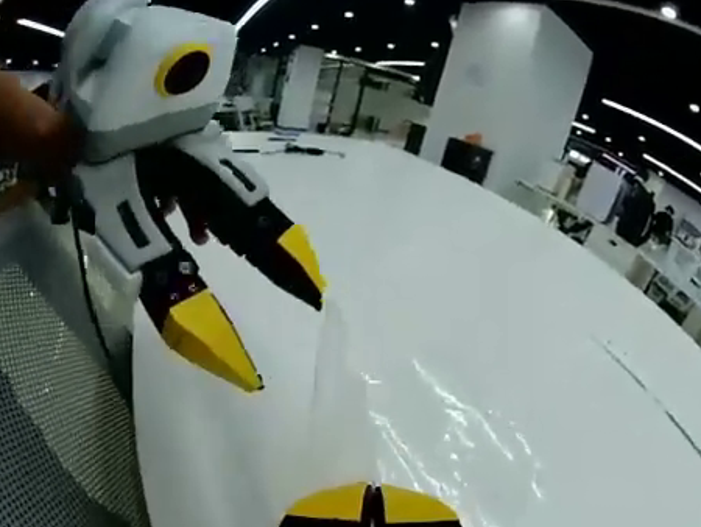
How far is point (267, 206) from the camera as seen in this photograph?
17.3 cm

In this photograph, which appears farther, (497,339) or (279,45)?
(279,45)

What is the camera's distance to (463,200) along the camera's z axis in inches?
37.27

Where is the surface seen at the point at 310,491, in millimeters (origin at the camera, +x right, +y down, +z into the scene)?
(-27, 137, 164)

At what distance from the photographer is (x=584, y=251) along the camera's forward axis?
88.7 centimetres

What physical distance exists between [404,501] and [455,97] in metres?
2.83

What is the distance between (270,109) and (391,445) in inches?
216.99

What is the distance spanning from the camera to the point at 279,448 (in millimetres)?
187

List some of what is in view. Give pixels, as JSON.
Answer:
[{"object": "clear zip bag", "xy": [471, 440]}]

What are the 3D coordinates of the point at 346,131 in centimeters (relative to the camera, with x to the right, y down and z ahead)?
(-8.7, -219.1, 514.3)

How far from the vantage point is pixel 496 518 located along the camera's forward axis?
15.6 cm

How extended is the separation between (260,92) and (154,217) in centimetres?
551.3

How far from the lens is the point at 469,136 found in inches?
91.44

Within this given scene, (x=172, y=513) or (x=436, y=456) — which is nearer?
(x=172, y=513)

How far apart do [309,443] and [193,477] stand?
0.08 metres

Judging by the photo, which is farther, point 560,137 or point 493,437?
point 560,137

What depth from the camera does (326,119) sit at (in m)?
5.03

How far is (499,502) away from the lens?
0.551ft
